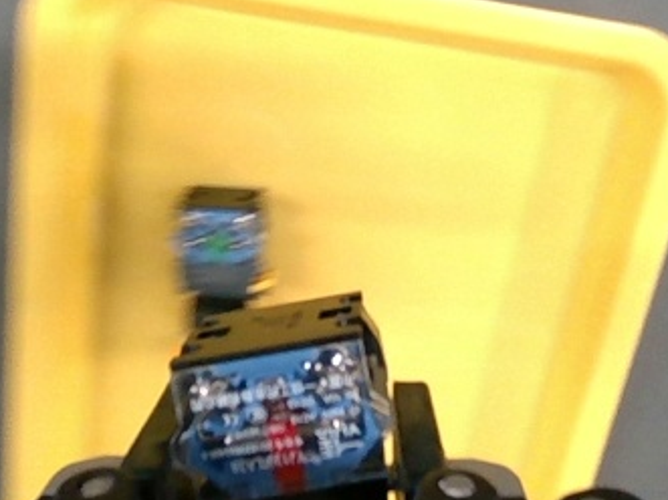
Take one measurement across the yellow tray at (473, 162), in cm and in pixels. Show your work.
Physical span ≈ 27.3 cm
Opposite edges: (10, 223), (665, 248)
Span in pixels = √((665 - 10)² + (248 - 223)²) = 655 px
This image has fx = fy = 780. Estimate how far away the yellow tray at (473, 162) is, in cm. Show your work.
Distance = focal length × physical span / span in pixels = 780 × 27.3 / 655 = 32.5 cm
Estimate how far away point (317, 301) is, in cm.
15.7
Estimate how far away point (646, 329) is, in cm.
36.4
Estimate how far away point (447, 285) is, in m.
0.36
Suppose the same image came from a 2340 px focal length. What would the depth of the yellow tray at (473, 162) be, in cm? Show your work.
Distance = focal length × physical span / span in pixels = 2340 × 27.3 / 655 = 97.5 cm
